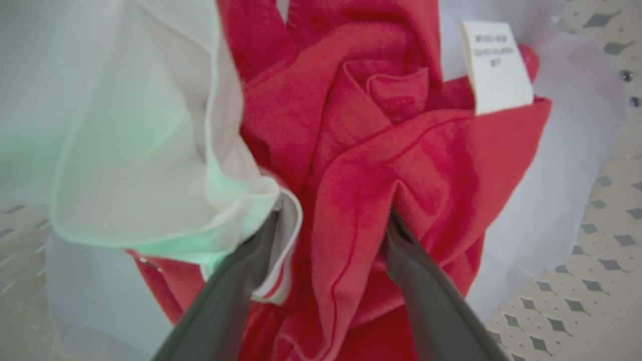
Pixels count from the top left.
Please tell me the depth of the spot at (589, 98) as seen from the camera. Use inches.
Approximately 8.4 inches.

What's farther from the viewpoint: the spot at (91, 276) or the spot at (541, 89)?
The spot at (541, 89).

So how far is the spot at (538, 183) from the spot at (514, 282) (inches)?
Approximately 4.3 inches.

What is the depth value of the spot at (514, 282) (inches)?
Approximately 10.1 inches.

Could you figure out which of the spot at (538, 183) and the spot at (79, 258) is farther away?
The spot at (538, 183).

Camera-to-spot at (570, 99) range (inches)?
Approximately 8.4 inches.

